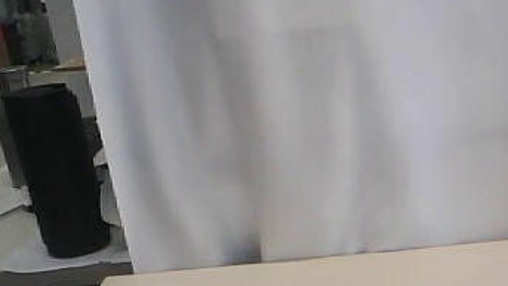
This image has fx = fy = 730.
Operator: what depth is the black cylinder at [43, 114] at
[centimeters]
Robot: about 81.5 cm
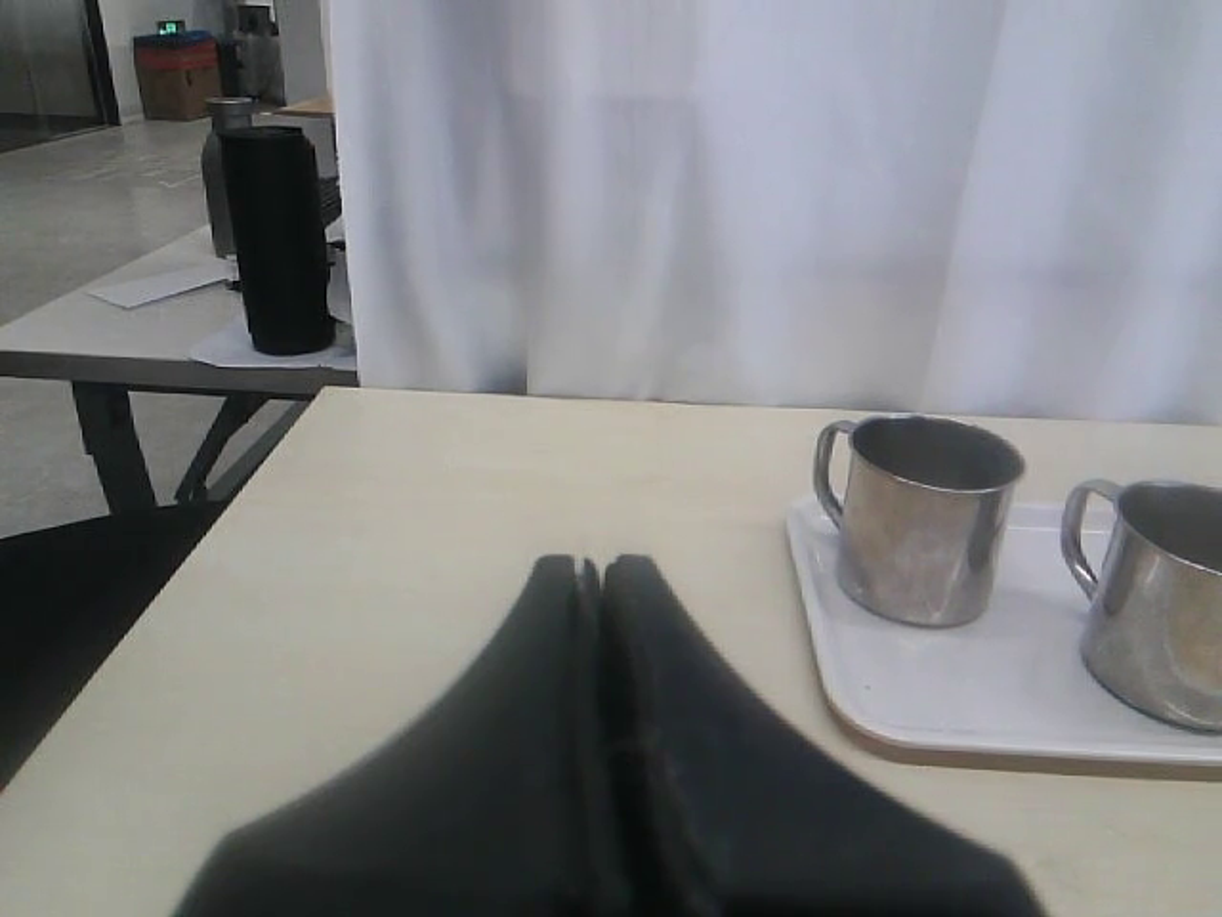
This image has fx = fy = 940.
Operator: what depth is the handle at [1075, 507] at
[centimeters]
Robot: about 53.5 cm
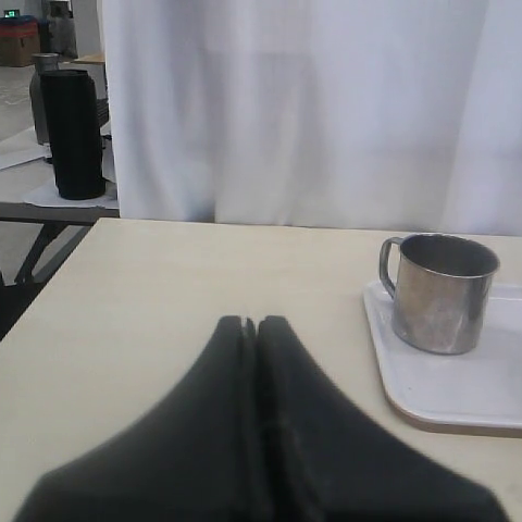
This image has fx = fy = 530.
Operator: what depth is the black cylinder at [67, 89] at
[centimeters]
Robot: about 80.2 cm
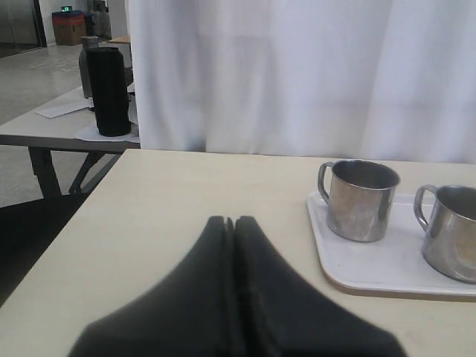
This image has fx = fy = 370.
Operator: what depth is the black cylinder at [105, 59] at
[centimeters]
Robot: about 80.1 cm
